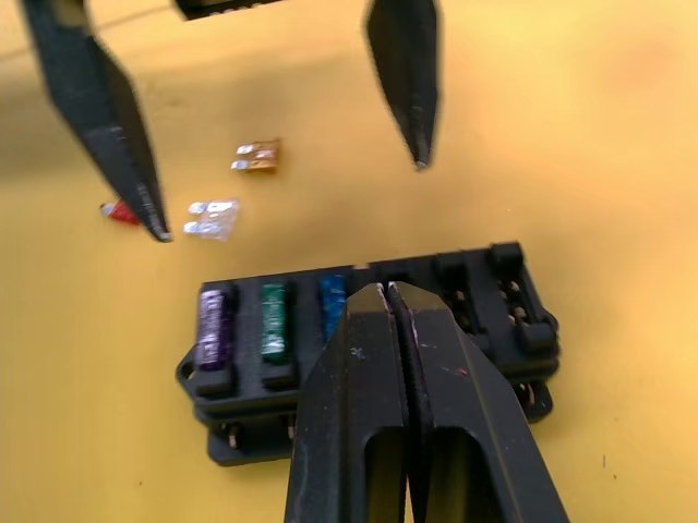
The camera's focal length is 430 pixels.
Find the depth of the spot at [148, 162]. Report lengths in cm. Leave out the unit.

11

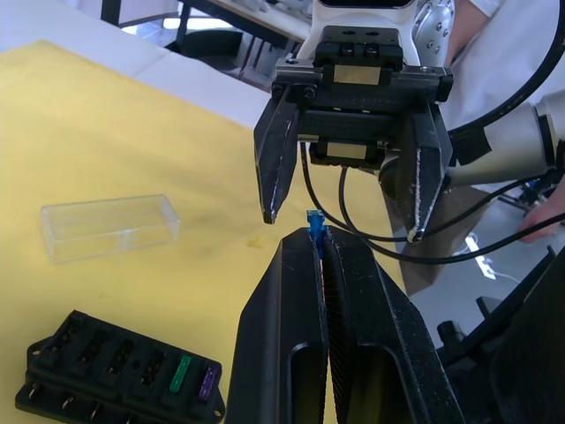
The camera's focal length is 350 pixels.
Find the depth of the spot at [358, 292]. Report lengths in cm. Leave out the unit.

7

